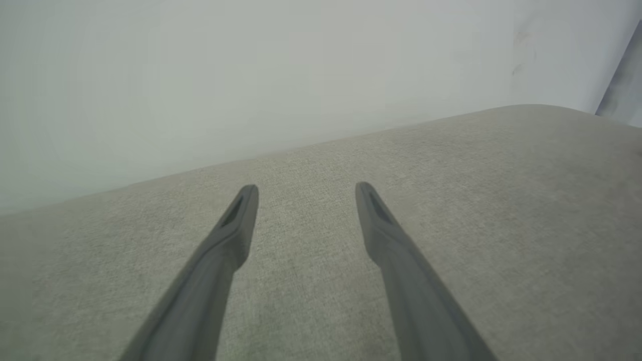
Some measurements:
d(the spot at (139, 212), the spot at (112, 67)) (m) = 0.278
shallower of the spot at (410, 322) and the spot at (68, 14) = spot at (410, 322)
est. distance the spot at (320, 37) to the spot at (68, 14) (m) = 0.371
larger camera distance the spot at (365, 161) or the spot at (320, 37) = spot at (320, 37)
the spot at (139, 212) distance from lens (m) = 0.231
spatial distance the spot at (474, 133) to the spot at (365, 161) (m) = 0.169
